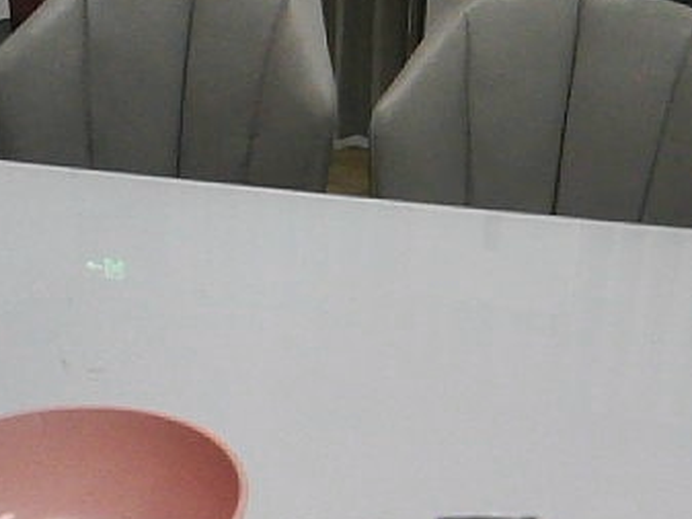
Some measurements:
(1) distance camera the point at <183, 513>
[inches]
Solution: Roughly 16.1 in.
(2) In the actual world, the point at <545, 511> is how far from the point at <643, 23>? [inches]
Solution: About 36.4 in, straight-line.
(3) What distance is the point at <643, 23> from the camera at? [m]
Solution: The depth is 1.245 m.
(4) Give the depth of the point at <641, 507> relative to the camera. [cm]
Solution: That's 46.5 cm.
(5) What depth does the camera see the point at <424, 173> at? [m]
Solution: About 1.254 m from the camera.
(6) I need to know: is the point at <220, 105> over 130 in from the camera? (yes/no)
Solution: no
